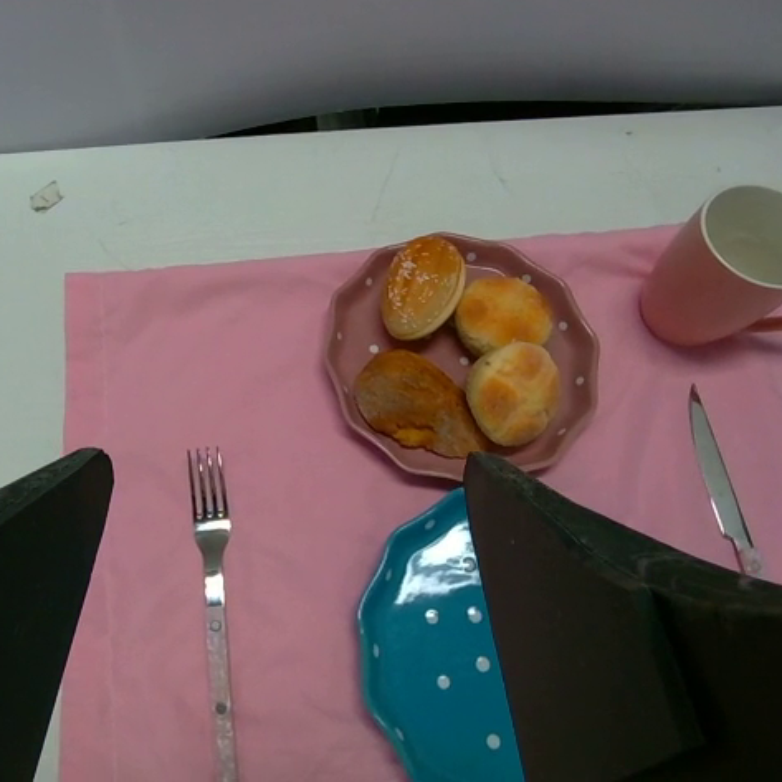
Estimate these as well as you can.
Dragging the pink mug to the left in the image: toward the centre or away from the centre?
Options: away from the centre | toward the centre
toward the centre
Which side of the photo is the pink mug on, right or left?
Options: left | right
right
